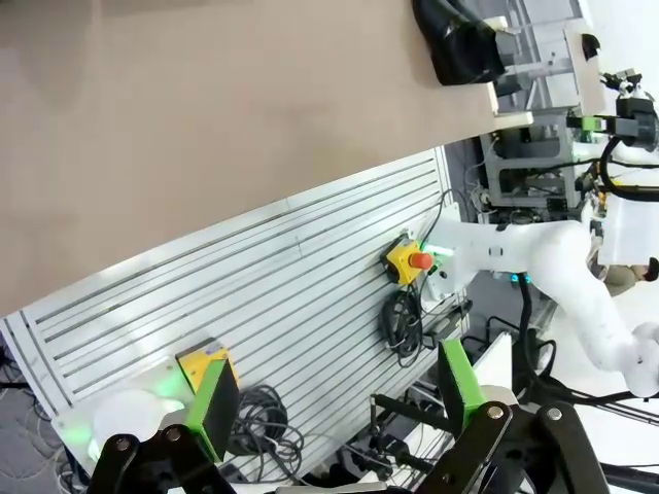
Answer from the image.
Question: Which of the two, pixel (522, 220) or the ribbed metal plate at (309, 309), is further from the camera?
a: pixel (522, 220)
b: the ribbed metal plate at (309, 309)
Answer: a

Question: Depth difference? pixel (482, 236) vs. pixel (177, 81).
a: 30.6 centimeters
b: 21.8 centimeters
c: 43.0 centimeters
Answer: c

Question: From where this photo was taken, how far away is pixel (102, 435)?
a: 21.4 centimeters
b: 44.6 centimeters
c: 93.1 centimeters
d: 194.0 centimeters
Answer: b

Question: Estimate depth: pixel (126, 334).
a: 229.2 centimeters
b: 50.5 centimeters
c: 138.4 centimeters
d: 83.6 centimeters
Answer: b

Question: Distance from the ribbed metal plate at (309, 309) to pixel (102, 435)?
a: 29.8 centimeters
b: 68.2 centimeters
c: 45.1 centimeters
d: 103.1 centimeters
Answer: c

